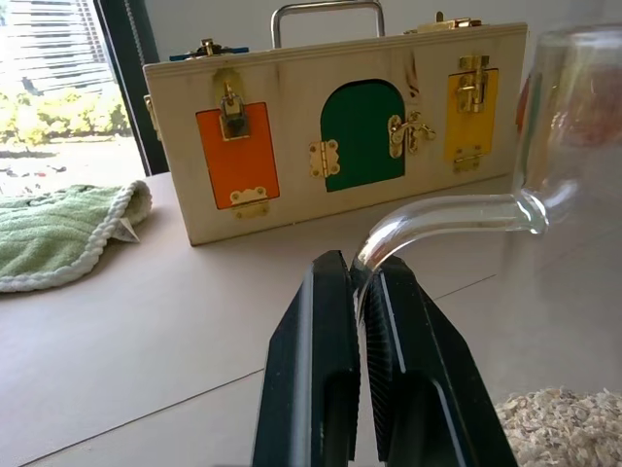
Pixel column 149, row 448 has a depth from the camera of 140 millimeters.
Pixel column 518, row 41 has a depth from the camera of 299 millimeters.
Pixel column 245, row 376 has a depth from the camera of 168 millimeters.
